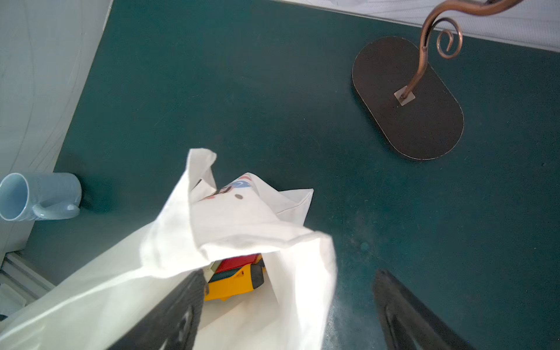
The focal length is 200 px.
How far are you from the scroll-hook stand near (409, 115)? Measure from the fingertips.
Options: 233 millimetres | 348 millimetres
348 millimetres
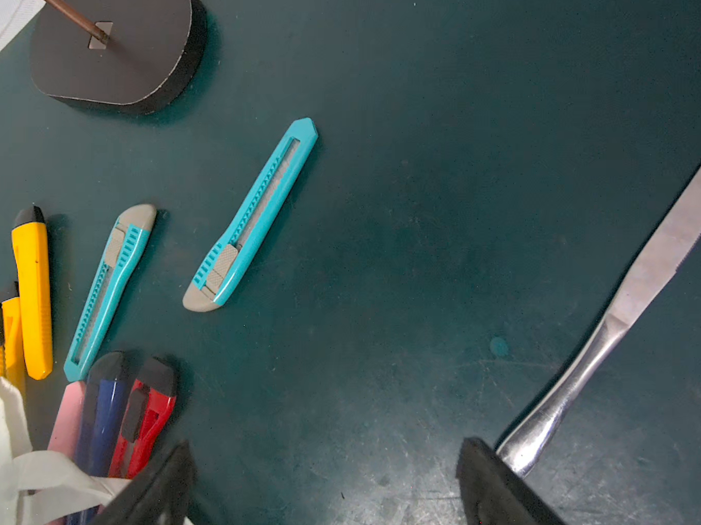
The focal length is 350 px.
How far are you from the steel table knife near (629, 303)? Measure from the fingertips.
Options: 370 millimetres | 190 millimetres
190 millimetres
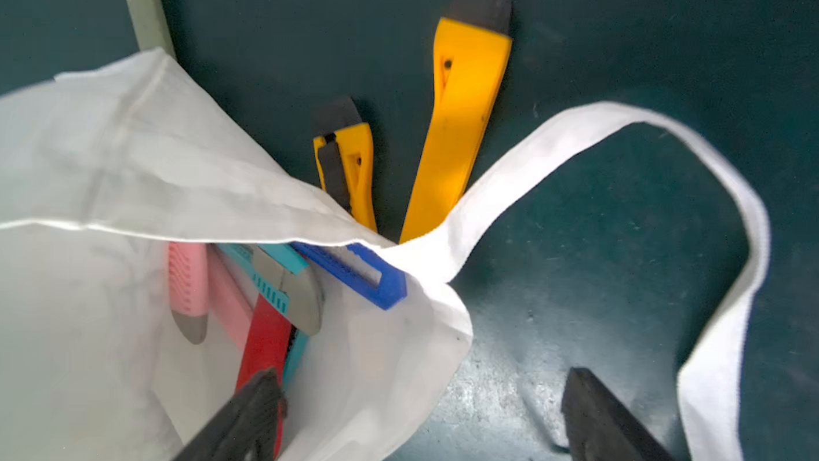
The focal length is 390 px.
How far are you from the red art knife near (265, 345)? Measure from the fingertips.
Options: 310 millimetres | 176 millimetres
176 millimetres
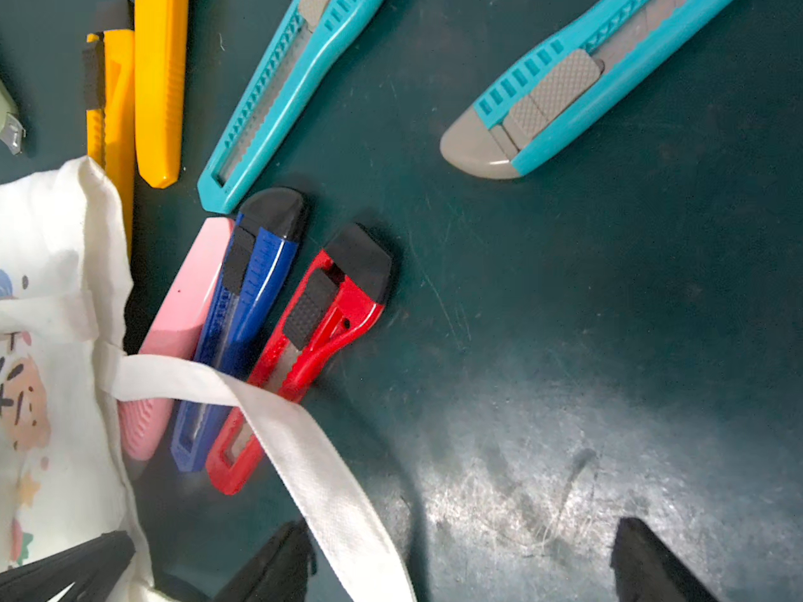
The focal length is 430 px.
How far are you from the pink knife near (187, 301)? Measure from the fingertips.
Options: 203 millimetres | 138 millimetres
203 millimetres
